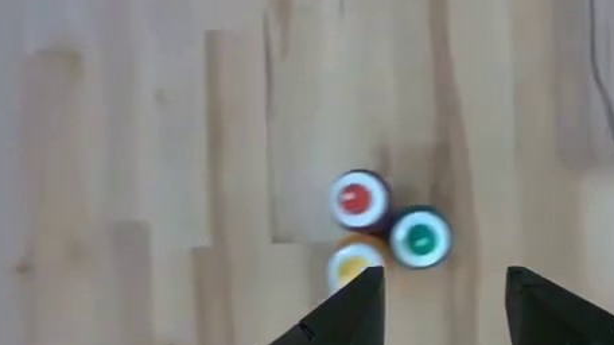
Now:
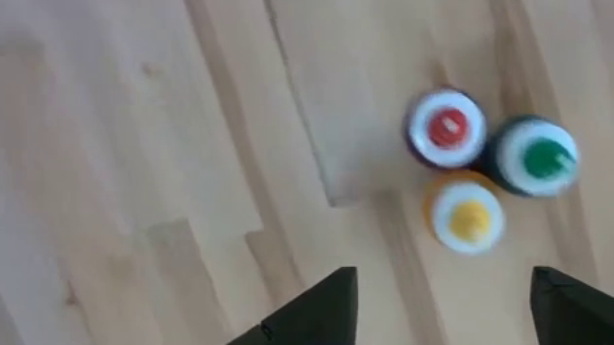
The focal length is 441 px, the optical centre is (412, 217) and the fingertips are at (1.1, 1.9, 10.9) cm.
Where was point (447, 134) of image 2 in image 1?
[353, 203]
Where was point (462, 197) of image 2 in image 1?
[355, 254]
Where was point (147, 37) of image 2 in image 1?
[168, 73]
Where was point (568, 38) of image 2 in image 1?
[493, 161]
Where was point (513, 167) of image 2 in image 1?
[399, 240]
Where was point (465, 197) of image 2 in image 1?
[357, 254]
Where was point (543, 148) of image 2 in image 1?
[421, 231]
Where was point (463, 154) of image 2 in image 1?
[363, 221]
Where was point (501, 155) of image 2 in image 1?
[394, 230]
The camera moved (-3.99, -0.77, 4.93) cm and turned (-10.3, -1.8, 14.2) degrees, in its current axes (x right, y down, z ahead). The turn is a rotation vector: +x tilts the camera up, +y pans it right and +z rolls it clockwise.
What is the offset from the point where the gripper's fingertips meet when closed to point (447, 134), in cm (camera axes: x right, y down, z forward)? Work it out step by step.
In image 1: (353, 203)
Lens distortion: small
With the camera's turn undone = (353, 203) rotated by (10.3, 1.8, -14.2) degrees = (354, 137)
Disparity in x = 354 − 447 = -93 px
Pixels from centre = 354 − 412 = -58 px
Depth = (focal length × move right − pixels from centre × move ahead) ÷ disparity = (441 × (-3.99) − (-58) × 4.93) ÷ (-93) = (-1759.59 − (-285.94)) ÷ (-93) = -1473.65 ÷ (-93) = 15.8 cm
Right of the camera = (x − centre x) × depth ÷ focal length = (447 − 412) × 15.8 ÷ 441 = 1.3 cm
Down from the camera = (y − centre y) × depth ÷ focal length = (134 − 217) × 15.8 ÷ 441 = -3.0 cm
From the fingertips = (right, down, depth) − fingertips = (1.3, -3.0, 15.8) − (1.1, 1.9, 10.9) = (0.2, -4.9, 4.9) cm
If I closed now, would that point be between the fingertips? no
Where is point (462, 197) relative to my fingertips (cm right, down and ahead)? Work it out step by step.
In image 1: (355, 254)
Lens distortion: small
With the camera's turn undone = (355, 254) rotated by (10.3, 1.8, -14.2) degrees = (370, 186)
Disparity in x = 370 − 462 = -92 px
Pixels from centre = 370 − 412 = -42 px
Depth = (focal length × move right − pixels from centre × move ahead) ÷ disparity = (441 × (-3.99) − (-42) × 4.93) ÷ (-92) = (-1759.59 − (-207.06)) ÷ (-92) = -1552.53 ÷ (-92) = 16.9 cm
Right of the camera = (x − centre x) × depth ÷ focal length = (462 − 412) × 16.9 ÷ 441 = 1.9 cm
Down from the camera = (y − centre y) × depth ÷ focal length = (197 − 217) × 16.9 ÷ 441 = -0.8 cm
From the fingertips = (right, down, depth) − fingertips = (1.9, -0.8, 16.9) − (1.1, 1.9, 10.9) = (0.8, -2.7, 6.0) cm
If I closed now, would that point be between the fingertips? no
